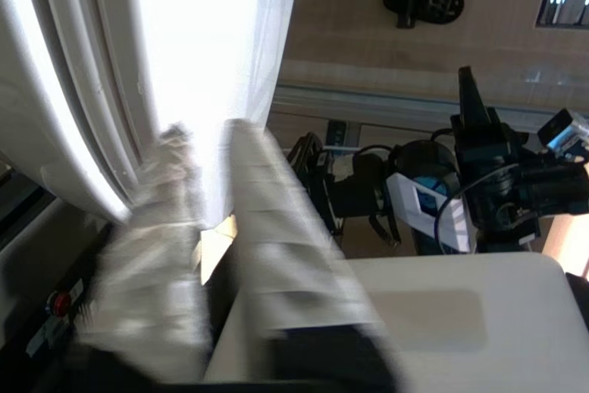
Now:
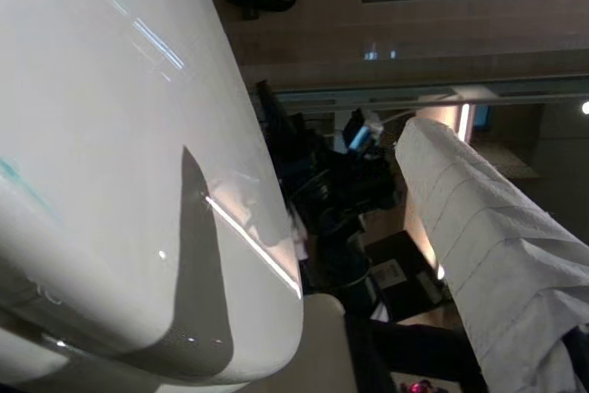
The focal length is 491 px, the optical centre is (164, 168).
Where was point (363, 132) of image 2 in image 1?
[567, 132]
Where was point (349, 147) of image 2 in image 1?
[546, 146]
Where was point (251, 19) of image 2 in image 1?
[406, 28]
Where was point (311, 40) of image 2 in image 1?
[468, 58]
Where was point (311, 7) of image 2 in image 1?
[476, 24]
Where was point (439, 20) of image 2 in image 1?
out of view
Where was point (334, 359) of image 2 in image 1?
[551, 299]
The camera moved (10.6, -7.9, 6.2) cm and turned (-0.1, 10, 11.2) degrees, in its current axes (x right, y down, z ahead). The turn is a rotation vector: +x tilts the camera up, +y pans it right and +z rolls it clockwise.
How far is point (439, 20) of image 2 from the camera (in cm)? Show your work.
In image 1: out of view, so can't triangulate
Depth ≈ 142.9 cm
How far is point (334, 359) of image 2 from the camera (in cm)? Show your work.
In image 1: (551, 299)
Lens distortion: small
Without the rotation = (551, 299) rotated by (0.1, -10, -11.2) degrees = (443, 222)
Disparity in y = 222 - 359 = -137 px
Pixels from centre = 222 - 168 = 54 px
Depth = (focal length × move down - pixels from centre × move ahead) / disparity = (491 × (-7.9) - 54 × 6.2) / (-137) = (-3878.9 - 334.8) / (-137) = -4213.7 / (-137) = 30.8 cm
